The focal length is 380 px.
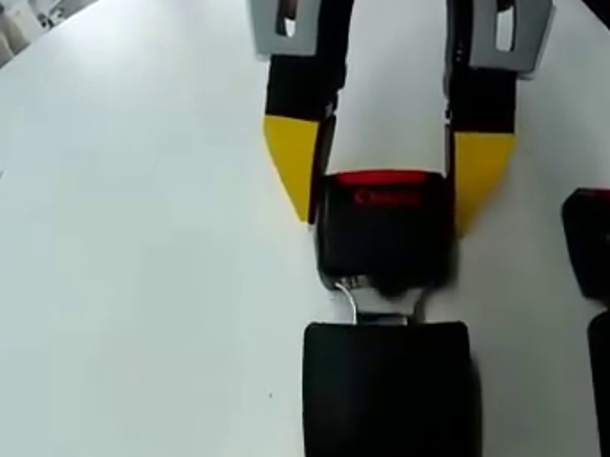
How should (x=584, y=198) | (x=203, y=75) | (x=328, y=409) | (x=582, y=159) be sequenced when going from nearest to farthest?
(x=328, y=409) → (x=584, y=198) → (x=582, y=159) → (x=203, y=75)

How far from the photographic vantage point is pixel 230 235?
0.566 ft

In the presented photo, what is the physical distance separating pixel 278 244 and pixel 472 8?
120 millimetres

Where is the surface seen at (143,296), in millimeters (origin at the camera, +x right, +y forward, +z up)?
(-79, 168, -29)

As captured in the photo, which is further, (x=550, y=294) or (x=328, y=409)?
(x=550, y=294)

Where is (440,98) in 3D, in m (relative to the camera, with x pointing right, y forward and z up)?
(0.071, 0.191, 0.074)

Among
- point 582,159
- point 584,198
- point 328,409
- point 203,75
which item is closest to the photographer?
point 328,409

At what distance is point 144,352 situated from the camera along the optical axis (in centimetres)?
15.4

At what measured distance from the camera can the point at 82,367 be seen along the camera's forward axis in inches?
6.23

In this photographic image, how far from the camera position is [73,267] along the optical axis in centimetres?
19.0

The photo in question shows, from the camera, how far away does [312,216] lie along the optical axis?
155 mm

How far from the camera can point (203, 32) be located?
0.943 feet

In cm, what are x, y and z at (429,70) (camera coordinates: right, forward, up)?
(6.9, 20.5, 9.8)

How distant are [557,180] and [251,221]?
0.148 m

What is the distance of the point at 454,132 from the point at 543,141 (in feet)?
0.286

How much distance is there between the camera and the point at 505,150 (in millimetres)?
115

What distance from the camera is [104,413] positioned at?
144 millimetres

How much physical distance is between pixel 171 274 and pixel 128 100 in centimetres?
16.9

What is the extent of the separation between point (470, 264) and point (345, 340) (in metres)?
0.070

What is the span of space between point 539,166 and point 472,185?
66 mm

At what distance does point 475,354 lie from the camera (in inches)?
4.84

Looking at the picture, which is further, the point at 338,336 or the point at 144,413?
the point at 144,413
